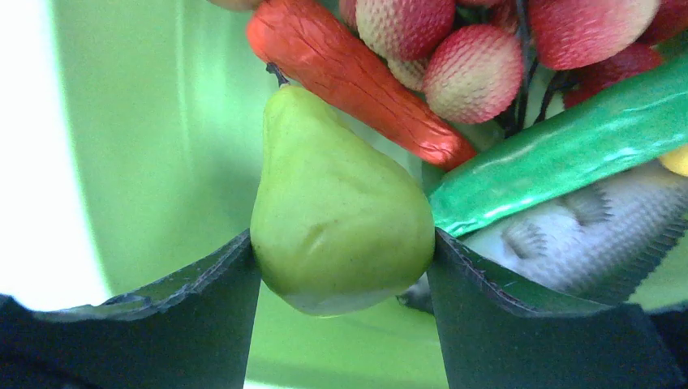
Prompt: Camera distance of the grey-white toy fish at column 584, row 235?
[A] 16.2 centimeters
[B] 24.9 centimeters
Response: [A]

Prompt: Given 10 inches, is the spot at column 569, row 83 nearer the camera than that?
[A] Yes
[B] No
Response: [A]

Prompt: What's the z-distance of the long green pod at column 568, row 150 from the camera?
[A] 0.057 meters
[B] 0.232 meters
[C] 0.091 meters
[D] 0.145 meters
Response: [D]

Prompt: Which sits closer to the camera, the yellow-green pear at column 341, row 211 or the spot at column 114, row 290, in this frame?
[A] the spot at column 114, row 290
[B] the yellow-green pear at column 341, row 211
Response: [B]

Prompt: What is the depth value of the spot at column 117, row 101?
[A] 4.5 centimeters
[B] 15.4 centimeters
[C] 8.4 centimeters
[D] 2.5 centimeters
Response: [B]

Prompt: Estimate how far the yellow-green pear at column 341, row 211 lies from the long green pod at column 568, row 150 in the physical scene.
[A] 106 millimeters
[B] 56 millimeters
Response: [A]

